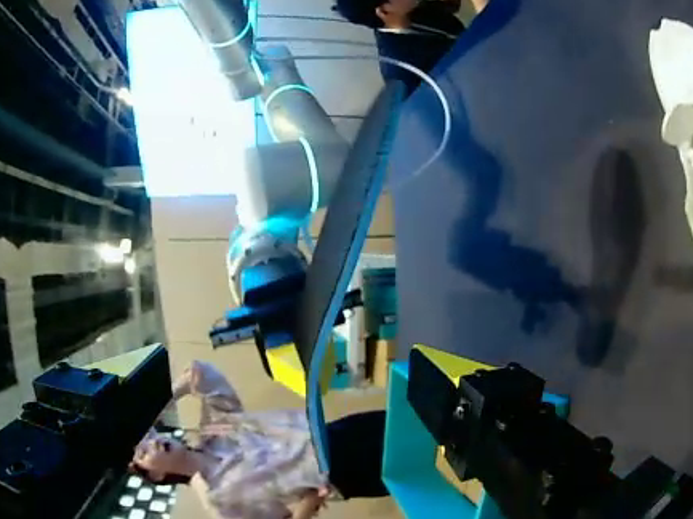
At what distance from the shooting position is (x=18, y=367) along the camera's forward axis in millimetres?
2718

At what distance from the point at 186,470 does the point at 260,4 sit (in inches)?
111.21

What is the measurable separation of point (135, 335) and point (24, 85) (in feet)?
17.295

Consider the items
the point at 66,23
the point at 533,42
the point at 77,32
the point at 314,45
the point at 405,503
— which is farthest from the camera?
the point at 77,32

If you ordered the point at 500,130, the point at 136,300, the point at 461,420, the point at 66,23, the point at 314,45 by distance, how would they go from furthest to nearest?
the point at 136,300, the point at 66,23, the point at 314,45, the point at 500,130, the point at 461,420

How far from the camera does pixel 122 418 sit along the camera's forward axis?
0.065 m

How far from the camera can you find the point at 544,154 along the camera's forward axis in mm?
418

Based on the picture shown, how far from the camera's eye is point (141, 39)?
1.111 meters

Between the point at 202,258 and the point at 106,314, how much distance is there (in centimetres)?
454.3

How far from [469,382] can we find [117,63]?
266.46 inches

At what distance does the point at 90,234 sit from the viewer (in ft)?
14.495

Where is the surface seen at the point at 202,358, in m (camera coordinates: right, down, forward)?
(-1.021, 0.746, 2.249)

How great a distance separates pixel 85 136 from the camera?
3.918 m

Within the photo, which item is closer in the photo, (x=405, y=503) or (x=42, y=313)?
(x=405, y=503)

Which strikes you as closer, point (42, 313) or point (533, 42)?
point (533, 42)

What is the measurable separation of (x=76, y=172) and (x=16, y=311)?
2372mm

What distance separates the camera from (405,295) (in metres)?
0.952

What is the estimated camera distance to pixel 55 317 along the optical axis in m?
3.590

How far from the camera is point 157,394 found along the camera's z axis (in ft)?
0.295

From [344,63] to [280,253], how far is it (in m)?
2.141

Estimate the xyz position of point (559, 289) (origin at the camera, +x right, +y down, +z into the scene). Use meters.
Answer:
(0.304, 0.049, 0.411)

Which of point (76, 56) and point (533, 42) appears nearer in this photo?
point (533, 42)

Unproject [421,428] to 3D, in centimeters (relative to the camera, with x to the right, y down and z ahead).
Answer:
(18.5, 38.8, 70.1)
